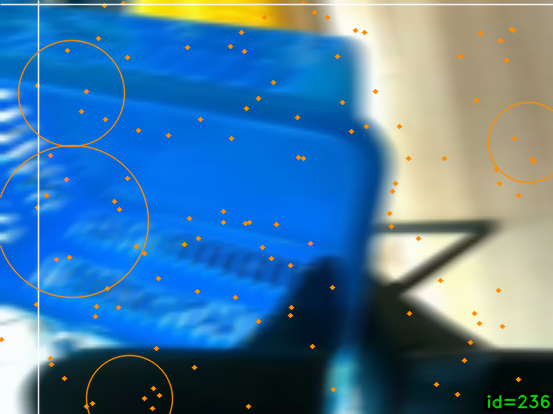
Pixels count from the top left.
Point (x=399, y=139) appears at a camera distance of 0.367 metres.
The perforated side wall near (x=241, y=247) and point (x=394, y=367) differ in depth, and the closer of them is point (x=394, y=367).
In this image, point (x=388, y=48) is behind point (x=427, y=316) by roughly 0.289 metres.
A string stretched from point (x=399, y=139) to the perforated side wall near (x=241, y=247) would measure 0.251 metres.
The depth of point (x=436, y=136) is 0.330 metres.
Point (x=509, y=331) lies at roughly 0.303 metres from the camera.
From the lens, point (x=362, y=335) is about 0.078 metres away.
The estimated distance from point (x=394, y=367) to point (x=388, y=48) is 0.360 metres.
